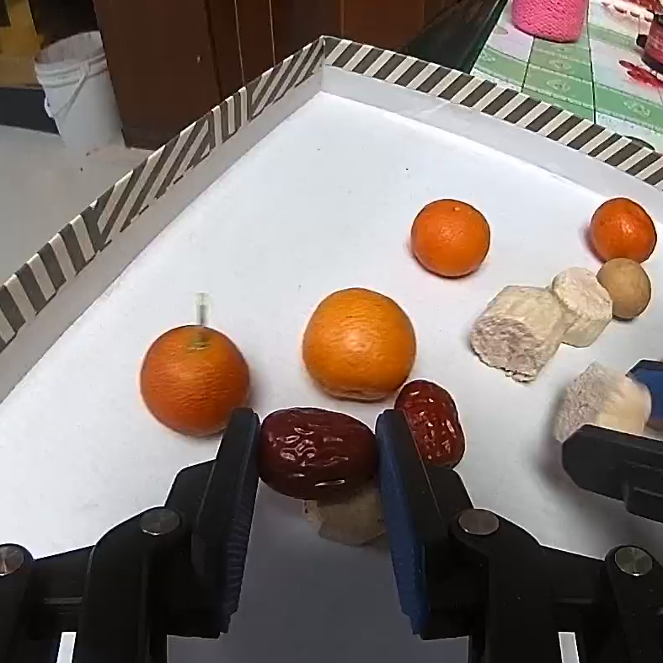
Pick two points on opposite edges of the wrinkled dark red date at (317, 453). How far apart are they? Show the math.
Actual span ≈ 2.0 cm
Endpoints: (317, 409), (317, 497)
Apparent span = 497 − 409 = 88 px
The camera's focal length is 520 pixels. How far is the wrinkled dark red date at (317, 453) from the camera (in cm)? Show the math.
Depth = focal length × actual span ÷ apparent span = 520 × 2.0 ÷ 88 = 11.8 cm
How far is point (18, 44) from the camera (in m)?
1.566
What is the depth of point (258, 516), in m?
0.135
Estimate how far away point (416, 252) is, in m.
0.193
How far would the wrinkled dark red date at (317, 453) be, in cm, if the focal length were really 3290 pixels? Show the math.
Depth = focal length × actual span ÷ apparent span = 3290 × 2.0 ÷ 88 = 74.8 cm
